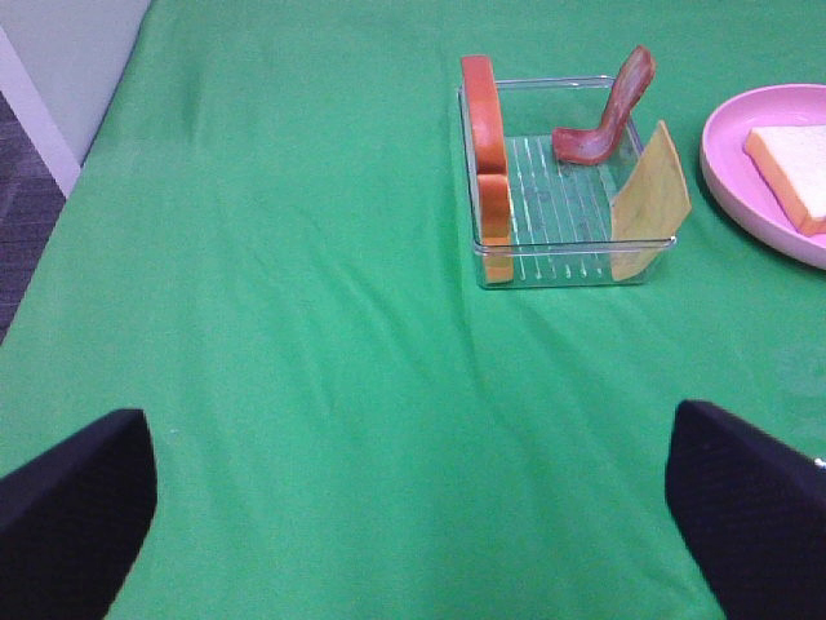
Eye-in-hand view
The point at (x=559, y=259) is 23 mm above the tabletop.
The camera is 356 mm above the tabletop.
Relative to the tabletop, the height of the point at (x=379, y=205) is 0 mm.
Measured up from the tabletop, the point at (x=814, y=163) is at 30 mm.
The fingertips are 243 mm off the tabletop.
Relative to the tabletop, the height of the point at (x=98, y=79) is 22 mm.
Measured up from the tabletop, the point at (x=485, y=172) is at 91 mm.
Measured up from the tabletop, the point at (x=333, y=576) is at 0 mm.
